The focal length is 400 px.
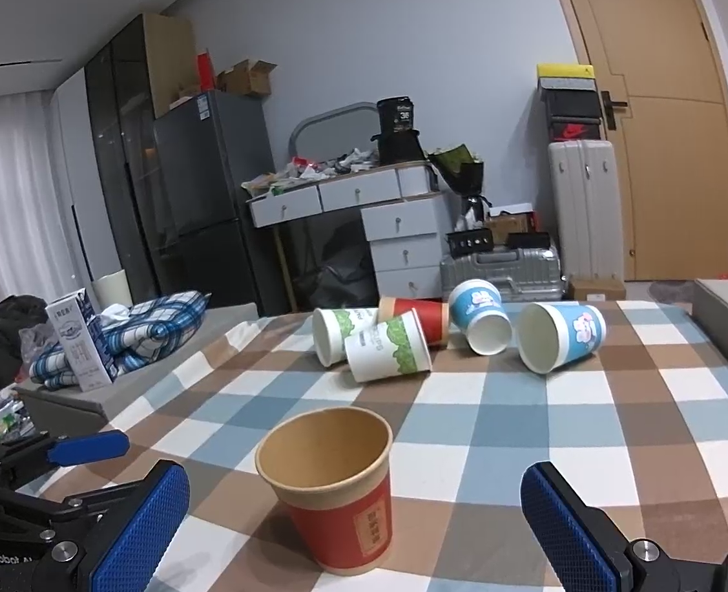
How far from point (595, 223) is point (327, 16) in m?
1.904

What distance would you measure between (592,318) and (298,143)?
2218 mm

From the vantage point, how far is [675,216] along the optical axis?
163.4 centimetres

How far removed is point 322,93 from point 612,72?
165.3 cm

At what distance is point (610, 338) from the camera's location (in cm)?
41.4

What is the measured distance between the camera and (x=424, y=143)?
207.3 cm

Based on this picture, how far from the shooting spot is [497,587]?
162 mm

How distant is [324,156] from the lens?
7.331 ft

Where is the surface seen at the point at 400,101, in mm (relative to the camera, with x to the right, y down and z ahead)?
(163, -884, 1649)

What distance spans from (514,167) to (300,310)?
143.3 cm

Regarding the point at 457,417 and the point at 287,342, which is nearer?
the point at 457,417

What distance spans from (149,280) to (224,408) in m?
2.561

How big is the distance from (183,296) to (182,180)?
5.867 ft

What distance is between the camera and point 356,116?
2092 millimetres

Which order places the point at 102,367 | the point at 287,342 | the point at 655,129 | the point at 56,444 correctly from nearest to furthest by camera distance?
the point at 56,444 → the point at 102,367 → the point at 287,342 → the point at 655,129

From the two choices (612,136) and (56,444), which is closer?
(56,444)

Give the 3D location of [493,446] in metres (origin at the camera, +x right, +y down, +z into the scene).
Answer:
(0.102, 0.115, 0.282)

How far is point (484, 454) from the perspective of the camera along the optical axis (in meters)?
0.276

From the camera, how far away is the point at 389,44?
6.377 ft

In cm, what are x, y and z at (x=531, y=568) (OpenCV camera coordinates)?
(9.5, 14.6, 16.7)

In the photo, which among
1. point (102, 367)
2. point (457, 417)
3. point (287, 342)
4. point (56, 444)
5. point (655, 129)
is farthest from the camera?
point (655, 129)

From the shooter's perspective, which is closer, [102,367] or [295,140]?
[102,367]

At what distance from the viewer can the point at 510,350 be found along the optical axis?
0.439 meters
